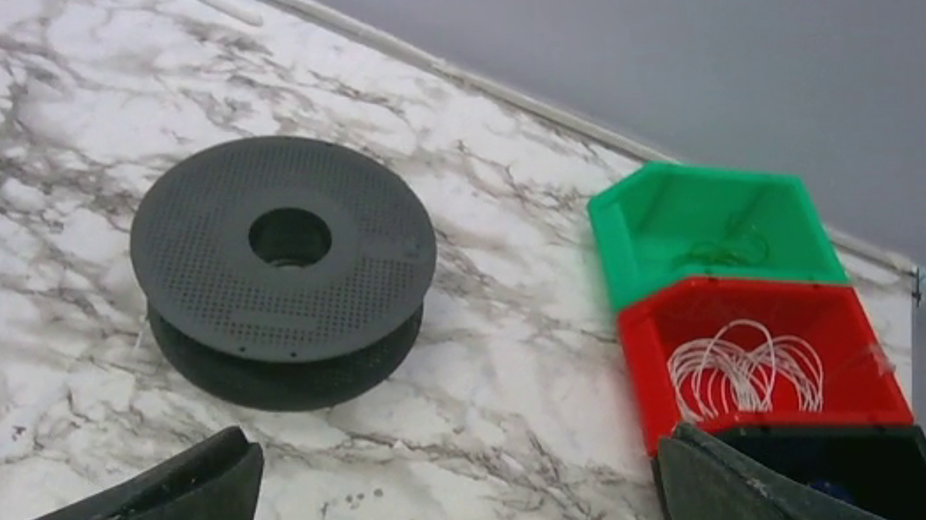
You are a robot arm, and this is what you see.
If each half of the frame held a separate inventory, which half's inventory, right or left, would contain the perforated flange? Left.
If I push the perforated flange from its right side, will it move toward the centre or away from the centre of the photo? Away from the centre.
After a left-right mirror of this image, would the green bin near 676,221 sit in the left or right half? Left.
